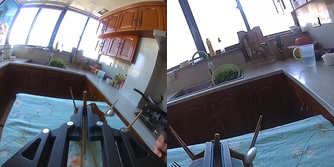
How far from the camera would you say point (185, 117) is?
Answer:
1.35 meters
How far from the camera would you say point (266, 33) is?
Answer:
1.88 meters
How far from the camera would you say point (333, 132) is?
Answer:
0.46 meters
How far from the camera would you say point (230, 74) is?
Answer:
1.53 meters
